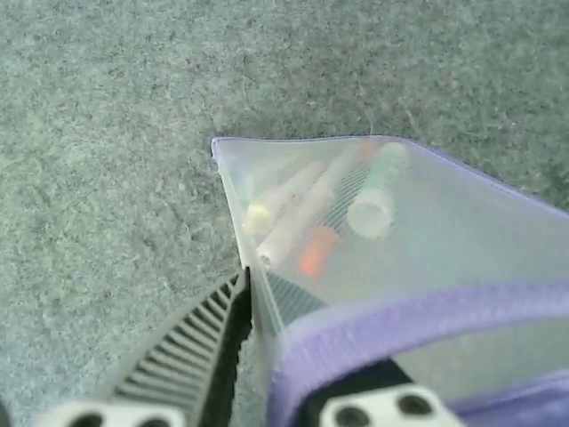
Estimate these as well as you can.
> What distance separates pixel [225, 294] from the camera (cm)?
It's 12.0cm away.
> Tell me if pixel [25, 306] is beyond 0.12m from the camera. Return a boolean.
True
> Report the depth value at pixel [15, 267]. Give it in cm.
Somewhere near 27.0cm.
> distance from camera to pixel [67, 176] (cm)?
I'd estimate 27.2cm.
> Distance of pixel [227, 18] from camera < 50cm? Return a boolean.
True
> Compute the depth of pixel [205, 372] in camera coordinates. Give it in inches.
I'd estimate 3.4in.
